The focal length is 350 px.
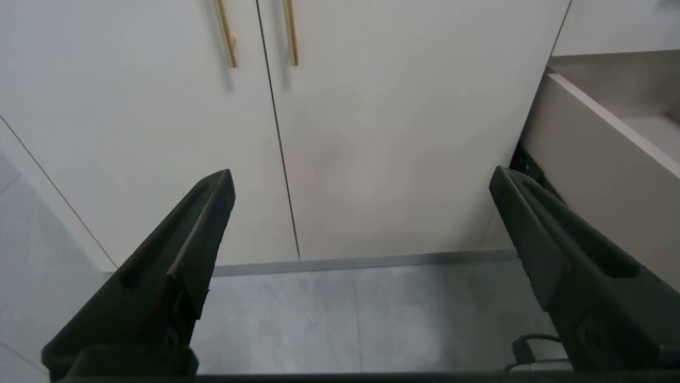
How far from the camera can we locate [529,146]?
1.998 ft

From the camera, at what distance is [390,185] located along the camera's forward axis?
0.649m

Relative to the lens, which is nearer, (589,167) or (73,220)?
(589,167)

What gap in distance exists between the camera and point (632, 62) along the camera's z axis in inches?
24.07

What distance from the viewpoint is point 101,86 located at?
0.480 metres

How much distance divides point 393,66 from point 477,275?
1.968ft

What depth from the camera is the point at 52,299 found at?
62.0 cm

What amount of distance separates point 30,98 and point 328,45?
425 millimetres

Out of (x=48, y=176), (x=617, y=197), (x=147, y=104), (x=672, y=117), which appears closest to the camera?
(x=617, y=197)

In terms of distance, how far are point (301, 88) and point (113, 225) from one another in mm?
457

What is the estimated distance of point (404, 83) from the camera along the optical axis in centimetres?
51.2

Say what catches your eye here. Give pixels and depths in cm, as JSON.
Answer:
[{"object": "cabinet doors", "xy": [319, 106], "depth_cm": 52.9}]

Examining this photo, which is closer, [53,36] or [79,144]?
[53,36]

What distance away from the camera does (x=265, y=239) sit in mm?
727

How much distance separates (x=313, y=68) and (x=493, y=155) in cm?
35.3

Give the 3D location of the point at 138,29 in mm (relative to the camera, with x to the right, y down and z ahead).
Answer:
(-252, -211, 435)

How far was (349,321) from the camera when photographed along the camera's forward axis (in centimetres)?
79.4

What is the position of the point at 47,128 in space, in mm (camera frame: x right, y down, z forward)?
(-435, -102, 514)
